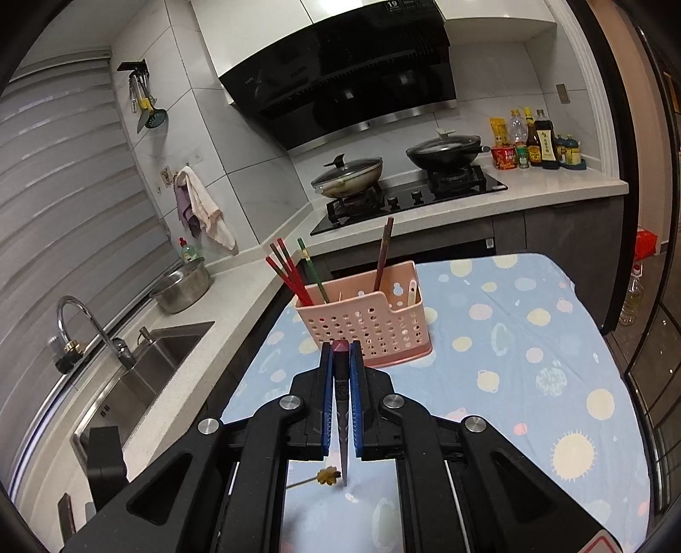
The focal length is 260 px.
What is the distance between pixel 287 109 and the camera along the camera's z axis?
97.5cm

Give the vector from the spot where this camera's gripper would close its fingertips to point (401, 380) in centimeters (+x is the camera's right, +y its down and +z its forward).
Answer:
(9.0, 11.0, 25.4)

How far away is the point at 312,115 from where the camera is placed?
3.387 feet

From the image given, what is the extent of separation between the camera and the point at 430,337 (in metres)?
0.435

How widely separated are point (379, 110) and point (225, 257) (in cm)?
95.0

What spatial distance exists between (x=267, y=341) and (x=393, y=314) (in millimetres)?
350

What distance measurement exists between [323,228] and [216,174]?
46.8 centimetres

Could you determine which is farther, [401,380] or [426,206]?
[426,206]

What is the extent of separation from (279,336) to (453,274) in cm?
42.0

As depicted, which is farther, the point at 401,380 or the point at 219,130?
the point at 219,130

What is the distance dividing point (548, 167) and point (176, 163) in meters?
1.553

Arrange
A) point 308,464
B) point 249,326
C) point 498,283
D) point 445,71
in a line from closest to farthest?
point 308,464, point 498,283, point 249,326, point 445,71

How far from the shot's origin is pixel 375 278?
409 millimetres

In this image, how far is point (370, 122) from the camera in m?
1.067

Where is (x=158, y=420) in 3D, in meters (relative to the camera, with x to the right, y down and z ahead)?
(-0.358, 0.263, 0.372)

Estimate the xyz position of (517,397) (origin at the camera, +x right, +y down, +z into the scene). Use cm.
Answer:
(23.5, 14.9, 27.4)

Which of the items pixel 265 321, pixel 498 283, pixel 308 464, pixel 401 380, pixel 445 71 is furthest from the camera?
pixel 445 71

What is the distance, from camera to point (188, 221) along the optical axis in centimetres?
89.3

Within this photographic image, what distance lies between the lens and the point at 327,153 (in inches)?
49.48

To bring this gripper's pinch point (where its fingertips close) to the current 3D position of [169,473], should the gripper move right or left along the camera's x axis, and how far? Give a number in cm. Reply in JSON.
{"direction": "left", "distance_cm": 4.8}

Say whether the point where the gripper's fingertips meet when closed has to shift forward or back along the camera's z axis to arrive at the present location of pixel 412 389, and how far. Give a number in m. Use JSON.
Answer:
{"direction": "forward", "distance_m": 0.232}

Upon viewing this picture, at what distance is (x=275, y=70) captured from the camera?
743 mm

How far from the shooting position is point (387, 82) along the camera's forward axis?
2.859 feet

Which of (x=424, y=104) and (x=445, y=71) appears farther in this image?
(x=424, y=104)

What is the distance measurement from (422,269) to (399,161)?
0.858m

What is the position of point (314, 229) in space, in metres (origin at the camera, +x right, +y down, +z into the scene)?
(-0.112, -0.228, 1.043)

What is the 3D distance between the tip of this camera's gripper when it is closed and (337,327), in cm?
26.3
